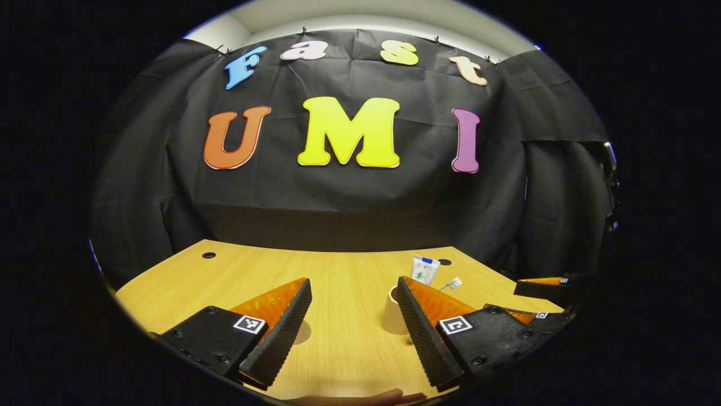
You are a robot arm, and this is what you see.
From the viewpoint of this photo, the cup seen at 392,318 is 0.25 metres away.
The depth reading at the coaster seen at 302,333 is 0.23 metres.
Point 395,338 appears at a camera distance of 0.24 metres.
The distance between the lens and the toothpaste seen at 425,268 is 0.27 metres.
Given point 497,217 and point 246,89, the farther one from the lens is point 497,217.
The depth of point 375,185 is 0.62 metres.
